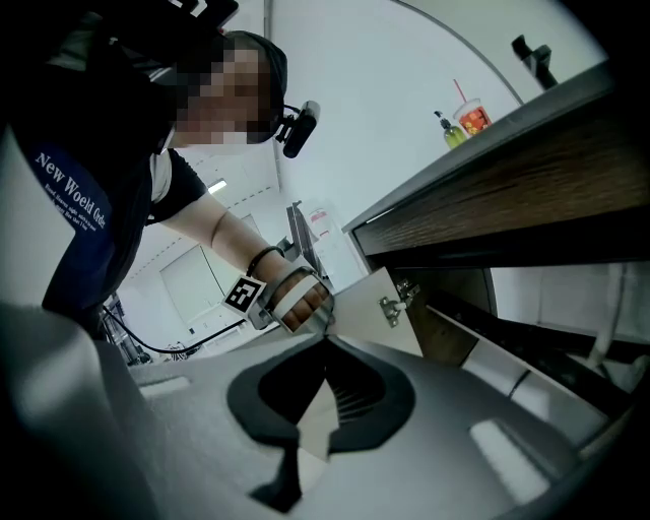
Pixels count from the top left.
Is distance camera to the spot at (185, 251) smaller than 200 cm? Answer in JSON.
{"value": false}
What's the length of the vector from the spot at (278, 307) to the spot at (447, 146)? I need it in centimeters. Answer in JSON.
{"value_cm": 72.4}
How far is the spot at (311, 154) from me, looking through this camera? I need it in centimeters. Answer in JSON.
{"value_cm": 138.7}
Is it the spot at (278, 307) or the spot at (329, 236) that's closer to the camera? Answer in JSON.
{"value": "spot at (278, 307)"}
In terms of distance from the camera, does the spot at (447, 146) exceed the spot at (308, 317)? Answer in JSON.
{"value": true}
Work out how far the spot at (458, 189) is from the camera's viewpoint. I need it in centimeters. Answer in JSON.
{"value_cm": 8.4}
What distance separates the spot at (308, 317) from the spot at (311, 154)? I need it in centimeters. Answer in JSON.
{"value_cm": 165.7}
How far off is the spot at (185, 251) from the spot at (329, 236)? I need it in centimeters. Answer in JSON.
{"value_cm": 412.3}
